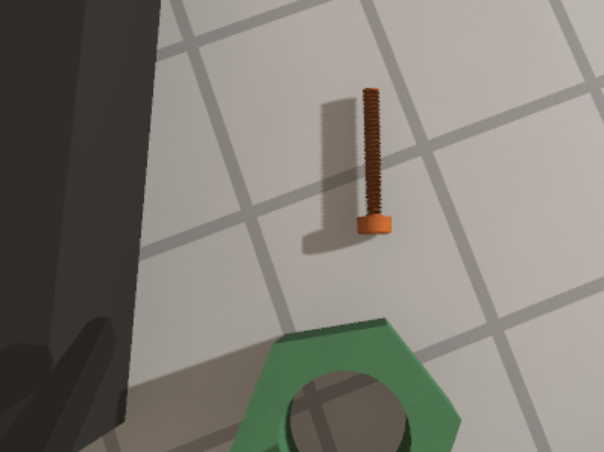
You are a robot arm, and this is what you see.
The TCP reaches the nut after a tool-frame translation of 0.3 in left, 0.8 in down and 0.6 in forward.
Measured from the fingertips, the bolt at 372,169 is 2.0 in away.
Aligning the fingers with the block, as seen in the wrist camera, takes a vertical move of 0.9 in up.
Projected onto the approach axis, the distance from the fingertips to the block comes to 1.0 in.
